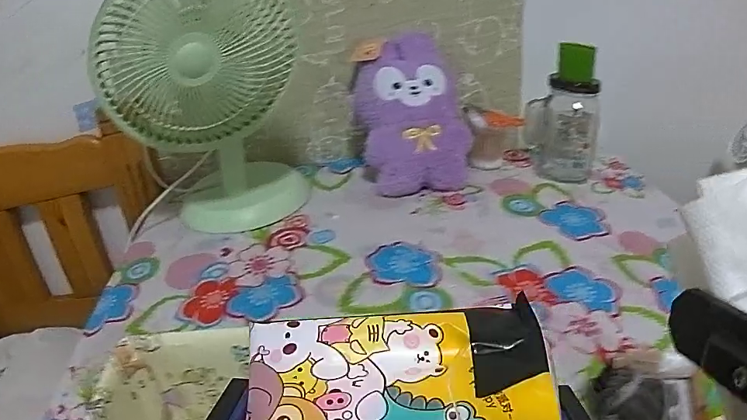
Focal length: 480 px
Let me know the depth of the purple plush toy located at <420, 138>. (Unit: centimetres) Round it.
57 centimetres
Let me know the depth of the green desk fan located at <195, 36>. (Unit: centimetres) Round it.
38 centimetres
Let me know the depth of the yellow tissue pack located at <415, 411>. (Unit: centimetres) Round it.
10 centimetres
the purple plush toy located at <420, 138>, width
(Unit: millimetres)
122 millimetres
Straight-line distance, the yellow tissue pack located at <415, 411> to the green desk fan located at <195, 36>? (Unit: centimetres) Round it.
41 centimetres
